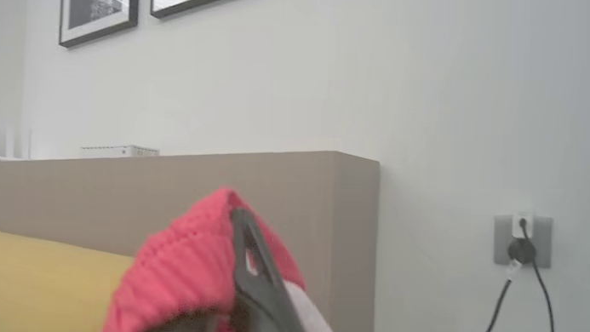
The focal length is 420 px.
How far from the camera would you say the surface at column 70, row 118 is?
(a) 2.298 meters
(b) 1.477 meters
b
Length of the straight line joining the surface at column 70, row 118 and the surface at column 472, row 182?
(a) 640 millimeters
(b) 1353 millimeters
b
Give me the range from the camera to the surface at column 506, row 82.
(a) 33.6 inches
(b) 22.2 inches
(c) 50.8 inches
a
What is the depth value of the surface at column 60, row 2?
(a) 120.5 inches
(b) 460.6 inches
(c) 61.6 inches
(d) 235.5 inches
c
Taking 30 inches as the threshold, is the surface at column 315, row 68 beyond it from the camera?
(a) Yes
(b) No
a
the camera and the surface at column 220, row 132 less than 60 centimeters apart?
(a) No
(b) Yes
a
